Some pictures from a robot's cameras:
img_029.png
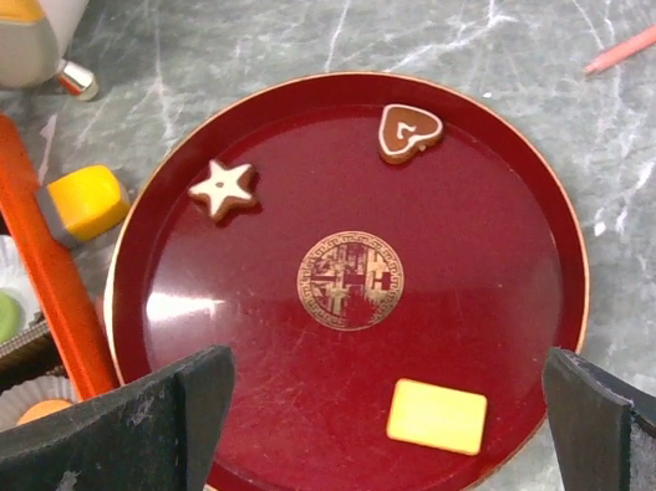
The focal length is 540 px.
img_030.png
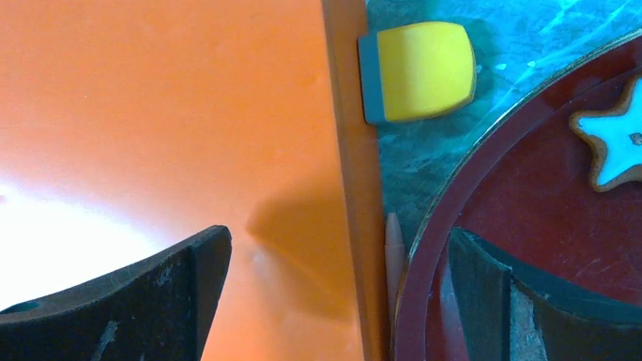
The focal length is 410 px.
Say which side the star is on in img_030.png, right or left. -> right
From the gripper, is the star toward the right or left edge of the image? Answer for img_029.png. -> left
